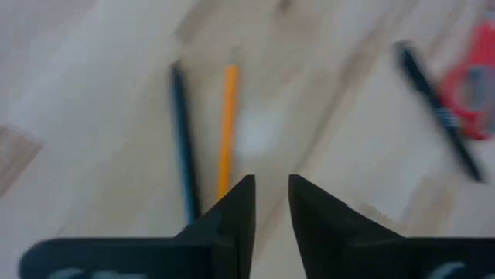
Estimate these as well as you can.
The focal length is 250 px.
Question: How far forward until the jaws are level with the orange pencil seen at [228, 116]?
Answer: 64 mm

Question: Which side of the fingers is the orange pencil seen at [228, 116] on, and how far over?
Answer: Left 24 mm

